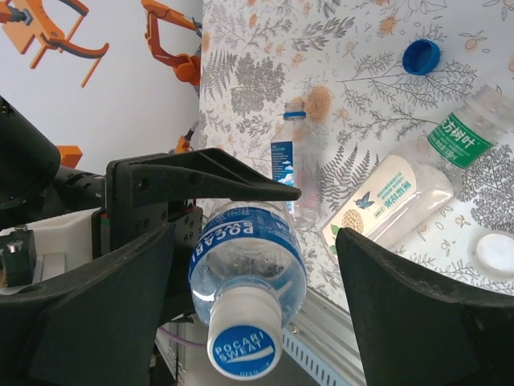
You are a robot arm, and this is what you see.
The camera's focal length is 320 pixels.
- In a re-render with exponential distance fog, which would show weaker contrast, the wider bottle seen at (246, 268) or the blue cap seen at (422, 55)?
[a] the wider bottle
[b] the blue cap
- b
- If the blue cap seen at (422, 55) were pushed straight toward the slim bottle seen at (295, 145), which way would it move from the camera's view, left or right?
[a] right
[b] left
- b
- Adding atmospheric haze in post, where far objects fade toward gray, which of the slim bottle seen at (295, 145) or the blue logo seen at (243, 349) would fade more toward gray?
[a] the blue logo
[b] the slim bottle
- b
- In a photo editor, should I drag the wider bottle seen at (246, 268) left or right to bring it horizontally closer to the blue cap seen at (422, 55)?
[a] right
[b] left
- a
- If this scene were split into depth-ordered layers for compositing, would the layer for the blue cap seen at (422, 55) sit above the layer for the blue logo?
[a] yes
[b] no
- b
